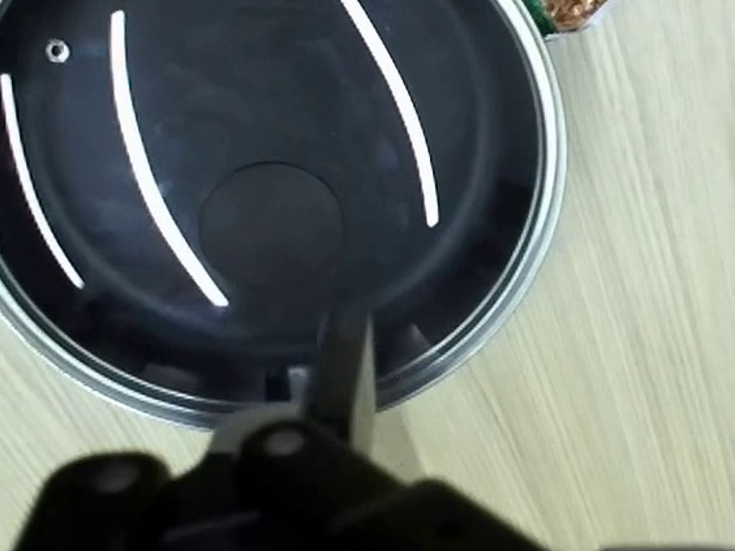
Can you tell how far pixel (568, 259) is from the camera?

0.551 metres

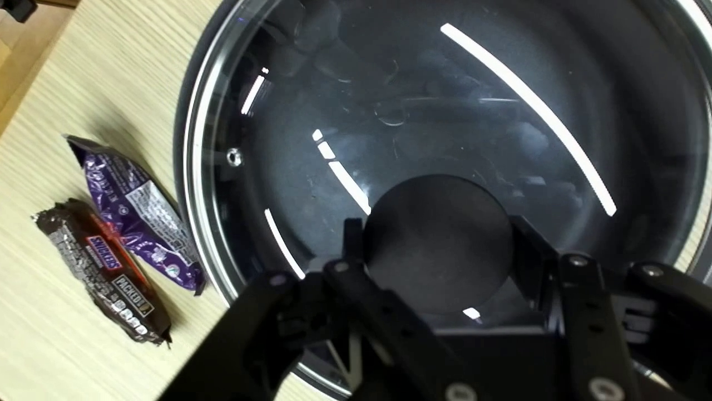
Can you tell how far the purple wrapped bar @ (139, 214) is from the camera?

0.289 metres

